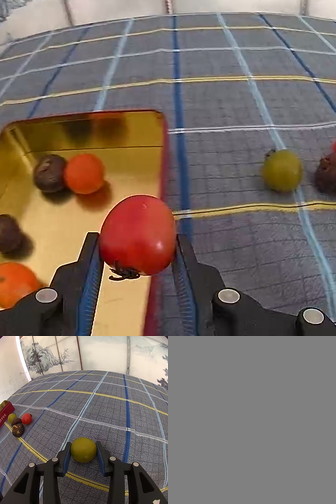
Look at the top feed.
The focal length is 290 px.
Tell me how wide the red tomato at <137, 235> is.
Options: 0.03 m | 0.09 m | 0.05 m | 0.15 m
0.03 m
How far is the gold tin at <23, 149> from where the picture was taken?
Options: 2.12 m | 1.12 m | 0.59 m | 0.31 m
0.31 m
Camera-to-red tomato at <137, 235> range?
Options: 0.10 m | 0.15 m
0.10 m
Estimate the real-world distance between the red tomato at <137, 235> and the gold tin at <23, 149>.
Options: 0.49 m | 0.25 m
0.25 m
